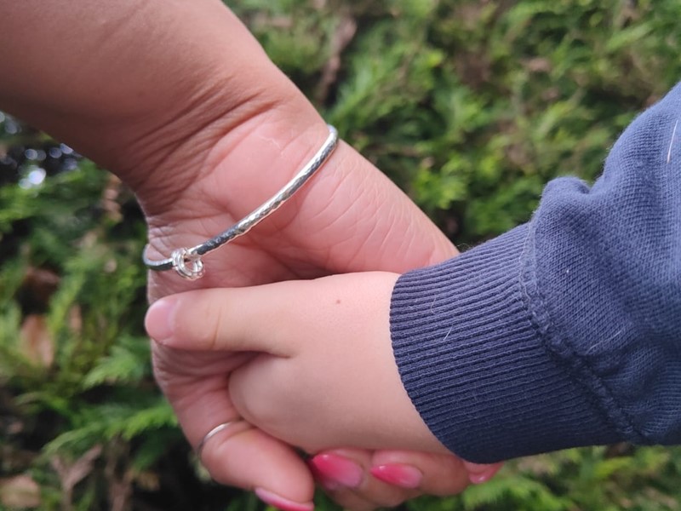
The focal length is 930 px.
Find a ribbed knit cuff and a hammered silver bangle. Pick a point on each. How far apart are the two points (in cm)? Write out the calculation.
Ribbed knit cuff: at (488, 358), depth: about 25.2 cm
Hammered silver bangle: at (244, 225), depth: about 27.4 cm
Difference in the image plane: about 7.8 cm
Depth difference = 27.4 - 25.2 = 2.2 cm
Straight-line distance = sqrt(difference in the image plane^2 + depth difference^2) = sqrt(7.8^2 + 2.2^2) = 8.1 cm
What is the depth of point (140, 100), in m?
0.267
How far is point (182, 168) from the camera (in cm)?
28.9
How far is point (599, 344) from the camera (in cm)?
23.6
